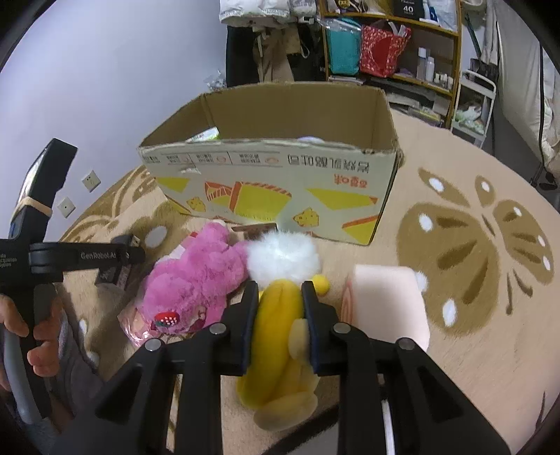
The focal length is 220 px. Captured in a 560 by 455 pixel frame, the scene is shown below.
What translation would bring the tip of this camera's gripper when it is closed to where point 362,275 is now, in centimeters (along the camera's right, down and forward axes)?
(5.6, -0.7, 0.8)

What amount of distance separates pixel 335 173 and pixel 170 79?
1231 mm

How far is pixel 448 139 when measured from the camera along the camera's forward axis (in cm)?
32.6

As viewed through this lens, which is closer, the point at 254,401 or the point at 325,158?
the point at 254,401

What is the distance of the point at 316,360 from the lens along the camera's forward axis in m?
0.065

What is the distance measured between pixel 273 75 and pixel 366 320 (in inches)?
49.26

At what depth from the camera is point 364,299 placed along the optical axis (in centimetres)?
12.5

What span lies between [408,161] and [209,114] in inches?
12.25

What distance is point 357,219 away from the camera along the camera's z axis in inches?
6.96

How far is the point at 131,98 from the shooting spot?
75.0 centimetres

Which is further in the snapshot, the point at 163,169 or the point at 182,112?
the point at 182,112

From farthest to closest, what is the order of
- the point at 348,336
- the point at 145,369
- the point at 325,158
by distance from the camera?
the point at 325,158 > the point at 348,336 > the point at 145,369

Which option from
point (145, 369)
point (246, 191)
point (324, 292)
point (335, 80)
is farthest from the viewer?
point (335, 80)

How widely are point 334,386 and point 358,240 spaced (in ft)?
0.442

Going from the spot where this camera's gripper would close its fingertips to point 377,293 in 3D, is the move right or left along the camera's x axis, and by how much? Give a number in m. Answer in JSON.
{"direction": "right", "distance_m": 0.063}

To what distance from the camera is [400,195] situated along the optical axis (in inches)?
9.29

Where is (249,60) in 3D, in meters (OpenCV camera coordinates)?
(-0.154, -0.901, 0.857)

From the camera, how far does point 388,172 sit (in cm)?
12.7

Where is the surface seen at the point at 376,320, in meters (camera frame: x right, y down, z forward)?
(0.060, 0.054, 0.115)

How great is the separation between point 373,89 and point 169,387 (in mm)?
294

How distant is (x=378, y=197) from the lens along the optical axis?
0.488ft

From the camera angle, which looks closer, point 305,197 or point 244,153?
point 244,153

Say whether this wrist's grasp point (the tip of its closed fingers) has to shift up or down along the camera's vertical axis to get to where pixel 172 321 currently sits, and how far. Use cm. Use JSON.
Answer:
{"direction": "down", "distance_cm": 2.7}

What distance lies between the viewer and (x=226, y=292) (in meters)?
0.170

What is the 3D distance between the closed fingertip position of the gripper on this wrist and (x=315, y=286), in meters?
0.046

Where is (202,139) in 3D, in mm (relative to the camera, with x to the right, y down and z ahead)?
(-87, -105, 219)

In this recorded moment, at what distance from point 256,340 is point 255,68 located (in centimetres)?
124.4
